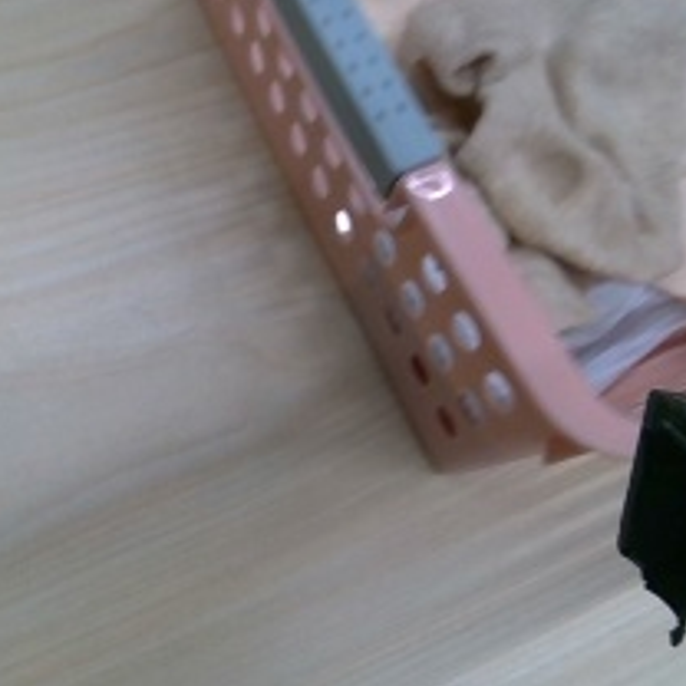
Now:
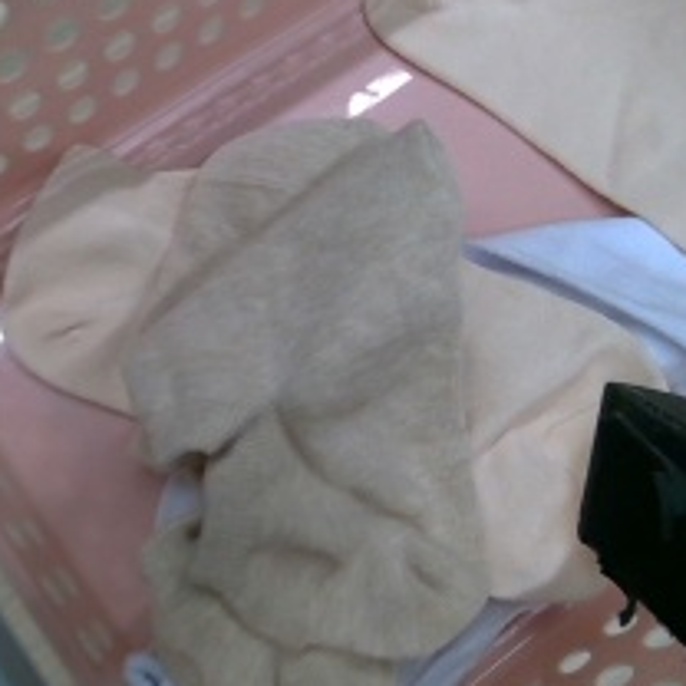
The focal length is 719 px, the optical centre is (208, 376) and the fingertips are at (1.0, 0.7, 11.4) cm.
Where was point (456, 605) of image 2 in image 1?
[663, 250]
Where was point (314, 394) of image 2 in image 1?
[587, 40]
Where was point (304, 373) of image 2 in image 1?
[579, 27]
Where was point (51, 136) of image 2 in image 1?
out of view
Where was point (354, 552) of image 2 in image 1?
[593, 174]
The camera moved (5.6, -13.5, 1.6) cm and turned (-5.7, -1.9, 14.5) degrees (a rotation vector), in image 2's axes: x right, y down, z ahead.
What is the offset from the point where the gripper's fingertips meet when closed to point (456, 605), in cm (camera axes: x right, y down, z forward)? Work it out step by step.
Match in image 1: (663, 250)
Lens distortion: small
Without the rotation = (663, 250) rotated by (5.7, 1.9, -14.5) degrees = (654, 52)
Disparity in y = 52 - 605 = -553 px
Pixels from centre = 52 - 376 = -324 px
Depth = (focal length * move down - pixels from centre * move ahead) / disparity = (719 * (-13.5) - (-324) * 1.6) / (-553) = (-9706.5 - (-518.4)) / (-553) = -9188.1 / (-553) = 16.6 cm
Right of the camera = (x - centre x) * depth / focal length = (456 - 208) * 16.6 / 719 = 5.7 cm
Down from the camera = (y - centre y) * depth / focal length = (605 - 376) * 16.6 / 719 = 5.3 cm
From the fingertips = (right, down, depth) - fingertips = (5.7, 5.3, 16.6) - (1.0, 0.7, 11.4) = (4.7, 4.6, 5.2) cm
Would the fingertips close on that exact spot? no
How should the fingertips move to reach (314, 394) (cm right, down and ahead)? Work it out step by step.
Match in image 1: (587, 40)
Lens distortion: small
Without the rotation = (587, 40) rotated by (5.7, 1.9, -14.5) degrees = (528, -154)
Disparity in y = -154 - 394 = -548 px
Pixels from centre = -154 - 376 = -530 px
Depth = (focal length * move down - pixels from centre * move ahead) / disparity = (719 * (-13.5) - (-530) * 1.6) / (-548) = (-9706.5 - (-848)) / (-548) = -8858.5 / (-548) = 16.2 cm
Right of the camera = (x - centre x) * depth / focal length = (314 - 208) * 16.2 / 719 = 2.4 cm
Down from the camera = (y - centre y) * depth / focal length = (394 - 376) * 16.2 / 719 = 0.4 cm
From the fingertips = (right, down, depth) - fingertips = (2.4, 0.4, 16.2) - (1.0, 0.7, 11.4) = (1.4, -0.3, 4.8) cm
Would the fingertips close on that exact spot? no
